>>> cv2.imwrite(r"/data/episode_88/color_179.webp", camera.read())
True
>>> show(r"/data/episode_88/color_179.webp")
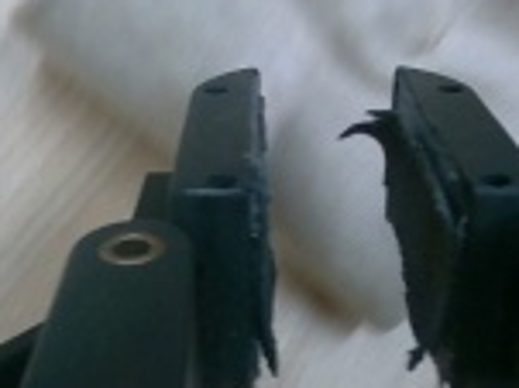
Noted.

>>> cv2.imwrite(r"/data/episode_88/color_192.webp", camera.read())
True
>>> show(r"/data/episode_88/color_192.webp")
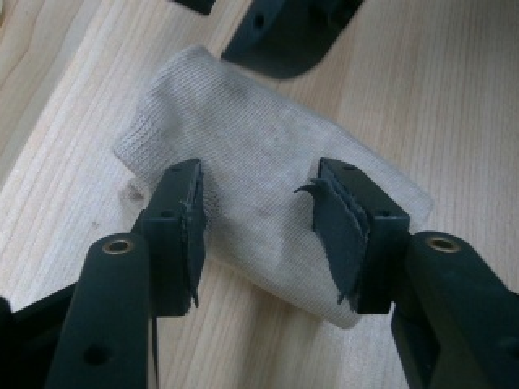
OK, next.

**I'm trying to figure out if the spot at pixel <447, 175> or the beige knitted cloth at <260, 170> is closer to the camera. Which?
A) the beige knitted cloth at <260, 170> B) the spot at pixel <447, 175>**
A)

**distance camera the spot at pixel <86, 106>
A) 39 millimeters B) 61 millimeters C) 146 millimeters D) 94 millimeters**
C)

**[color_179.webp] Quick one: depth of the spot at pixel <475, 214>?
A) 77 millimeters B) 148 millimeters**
A)

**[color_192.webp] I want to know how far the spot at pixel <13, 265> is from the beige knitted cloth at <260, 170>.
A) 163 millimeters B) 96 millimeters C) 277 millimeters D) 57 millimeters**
B)

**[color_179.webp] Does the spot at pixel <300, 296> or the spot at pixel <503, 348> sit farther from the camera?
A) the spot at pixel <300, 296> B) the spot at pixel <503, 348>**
A)

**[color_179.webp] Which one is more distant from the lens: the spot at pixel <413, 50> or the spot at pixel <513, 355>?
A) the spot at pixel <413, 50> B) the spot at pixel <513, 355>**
A)

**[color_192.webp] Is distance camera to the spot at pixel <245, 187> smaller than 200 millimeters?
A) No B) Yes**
B)

